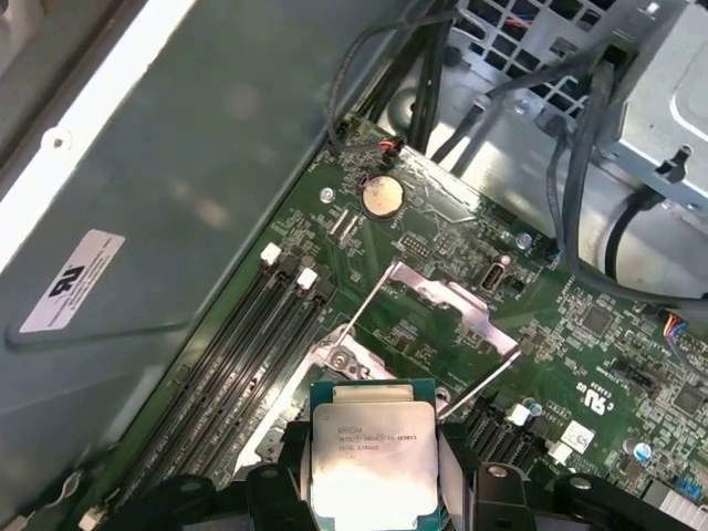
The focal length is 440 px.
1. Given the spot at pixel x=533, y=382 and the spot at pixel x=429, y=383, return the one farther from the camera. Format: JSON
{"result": "spot at pixel x=533, y=382"}
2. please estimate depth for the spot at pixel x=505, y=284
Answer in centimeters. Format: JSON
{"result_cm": 21.6}
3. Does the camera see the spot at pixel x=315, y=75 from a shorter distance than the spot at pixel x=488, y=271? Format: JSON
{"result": true}
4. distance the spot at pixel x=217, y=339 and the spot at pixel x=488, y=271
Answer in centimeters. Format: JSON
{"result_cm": 13.4}
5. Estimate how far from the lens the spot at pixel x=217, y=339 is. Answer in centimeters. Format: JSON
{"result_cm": 21.4}
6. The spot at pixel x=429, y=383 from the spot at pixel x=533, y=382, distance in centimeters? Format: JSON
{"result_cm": 8.0}
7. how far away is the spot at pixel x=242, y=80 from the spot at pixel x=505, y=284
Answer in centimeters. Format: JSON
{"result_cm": 15.4}
